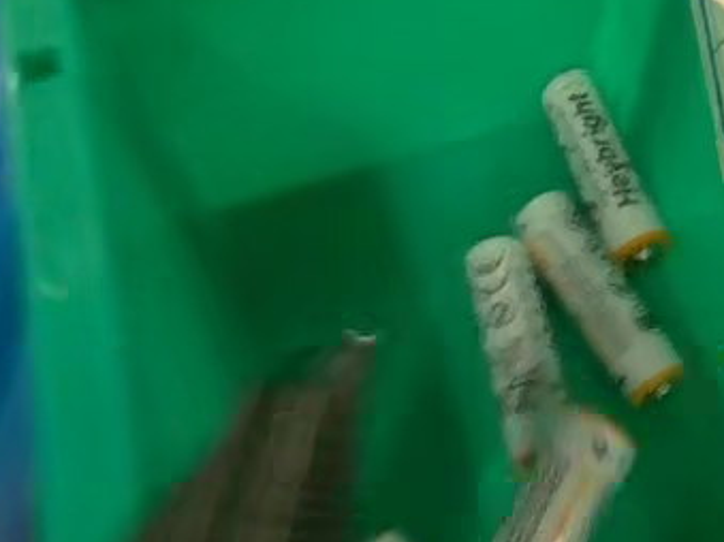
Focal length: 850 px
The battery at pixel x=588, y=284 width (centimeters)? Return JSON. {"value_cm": 1.4}
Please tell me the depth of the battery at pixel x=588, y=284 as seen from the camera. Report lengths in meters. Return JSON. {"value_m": 0.194}
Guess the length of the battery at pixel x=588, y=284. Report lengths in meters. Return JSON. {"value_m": 0.056}
